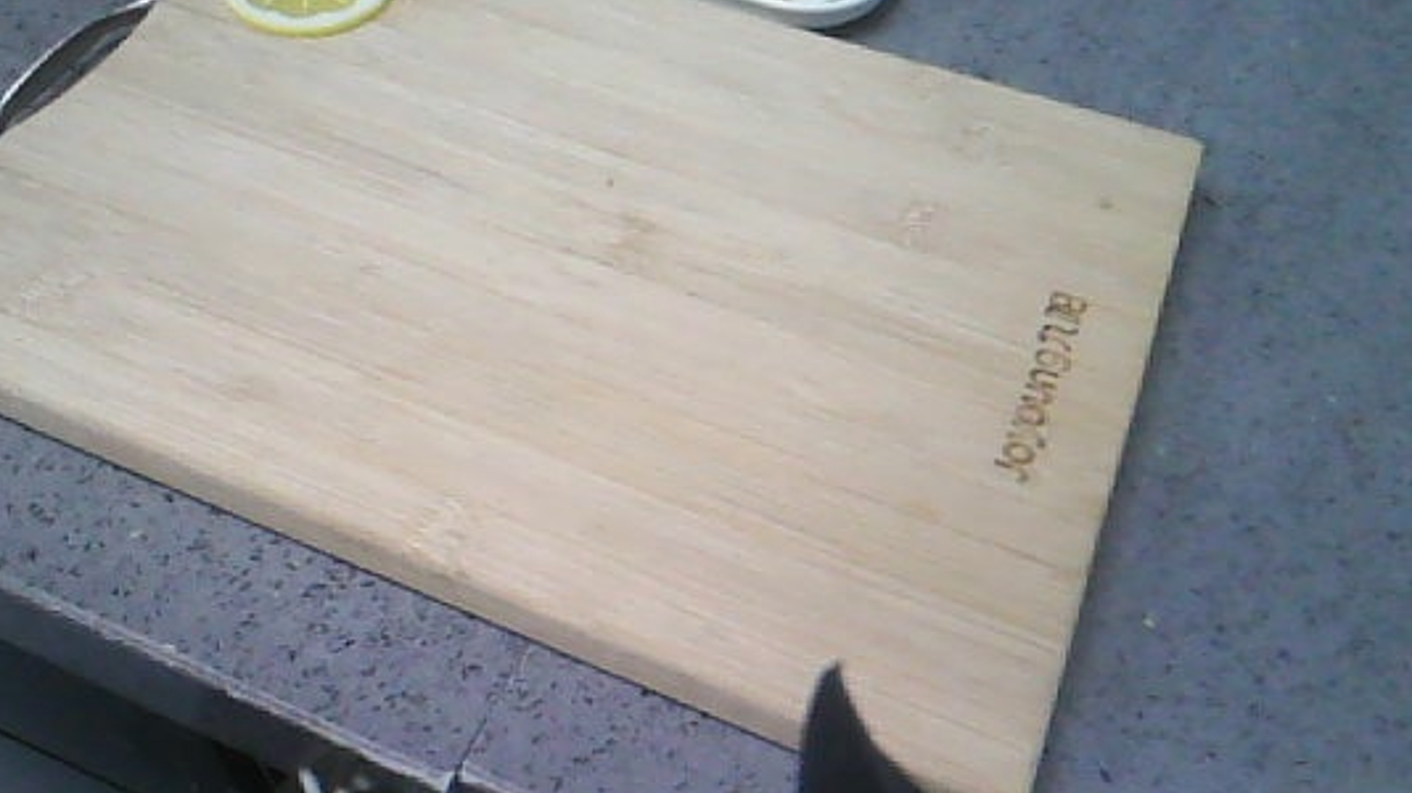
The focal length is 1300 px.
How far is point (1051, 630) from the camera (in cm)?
29.8
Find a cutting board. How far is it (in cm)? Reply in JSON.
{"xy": [696, 337], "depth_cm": 34.8}
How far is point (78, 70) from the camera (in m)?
0.407
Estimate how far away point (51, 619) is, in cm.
31.9
